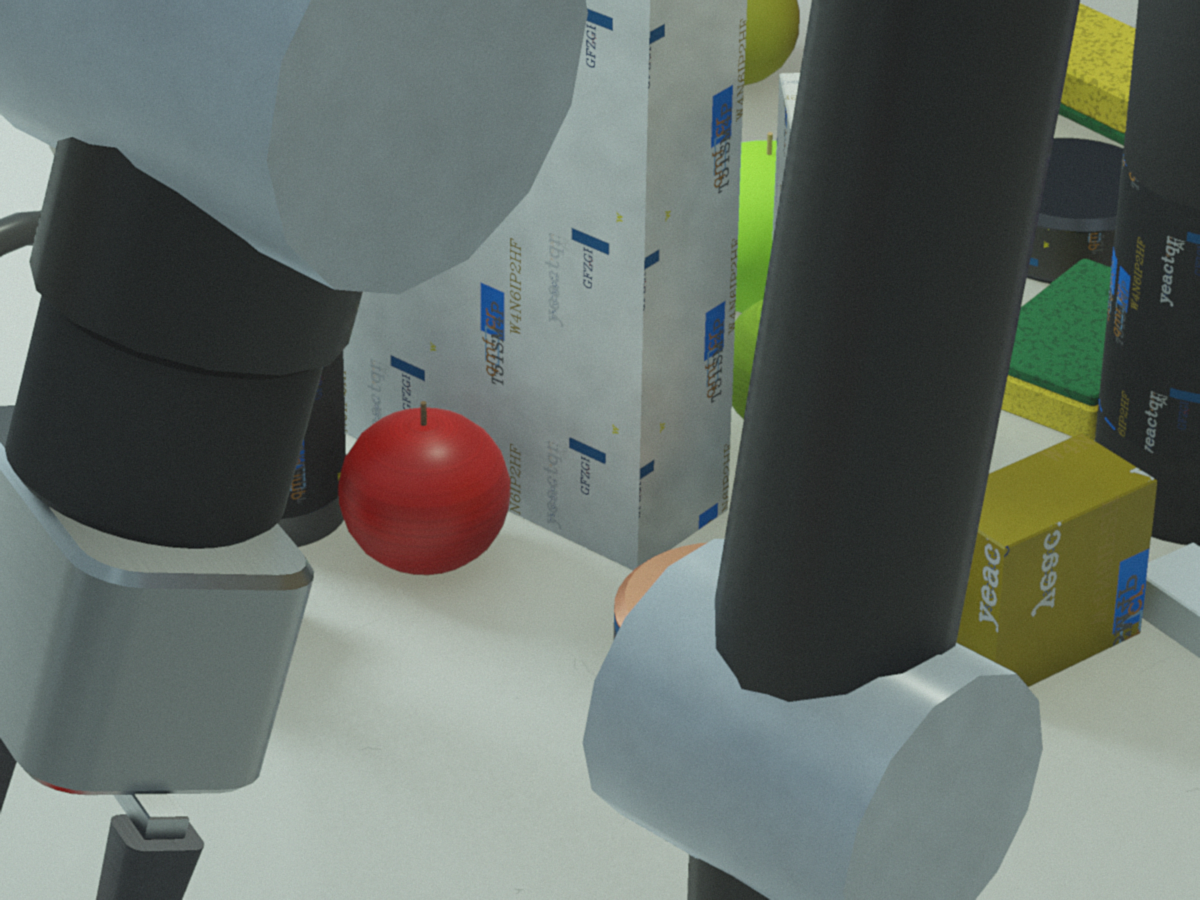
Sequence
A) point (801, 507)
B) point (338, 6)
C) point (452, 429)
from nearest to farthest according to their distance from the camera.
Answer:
1. point (338, 6)
2. point (801, 507)
3. point (452, 429)

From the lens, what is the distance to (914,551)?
43.41 inches

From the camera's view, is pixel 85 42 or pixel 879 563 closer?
pixel 85 42

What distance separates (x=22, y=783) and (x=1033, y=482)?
0.399 meters

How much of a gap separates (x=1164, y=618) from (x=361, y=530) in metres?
0.318

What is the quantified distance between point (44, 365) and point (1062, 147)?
1012 millimetres

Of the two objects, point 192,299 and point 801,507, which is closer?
point 192,299

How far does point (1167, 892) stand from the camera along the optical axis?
1396mm

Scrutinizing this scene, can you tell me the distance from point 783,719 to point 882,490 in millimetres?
78

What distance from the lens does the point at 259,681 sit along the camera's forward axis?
0.862 metres

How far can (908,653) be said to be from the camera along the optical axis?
111.8 centimetres

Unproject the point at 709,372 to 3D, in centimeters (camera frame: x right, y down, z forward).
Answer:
(4.4, -3.1, 154.8)

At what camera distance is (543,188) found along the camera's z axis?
59.08 inches

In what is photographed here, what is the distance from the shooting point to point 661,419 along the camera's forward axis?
1.532 metres

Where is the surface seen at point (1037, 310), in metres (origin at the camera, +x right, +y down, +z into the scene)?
(0.190, -0.061, 1.690)

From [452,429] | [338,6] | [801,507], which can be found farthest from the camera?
[452,429]

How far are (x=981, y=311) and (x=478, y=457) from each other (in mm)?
482

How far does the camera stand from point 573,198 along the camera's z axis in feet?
4.896

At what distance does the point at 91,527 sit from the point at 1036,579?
681 mm

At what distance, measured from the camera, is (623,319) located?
150.3cm

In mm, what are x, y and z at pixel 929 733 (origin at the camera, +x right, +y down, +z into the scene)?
(94, 81, 1112)

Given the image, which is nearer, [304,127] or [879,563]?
[304,127]

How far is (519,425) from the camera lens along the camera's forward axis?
1.569 m
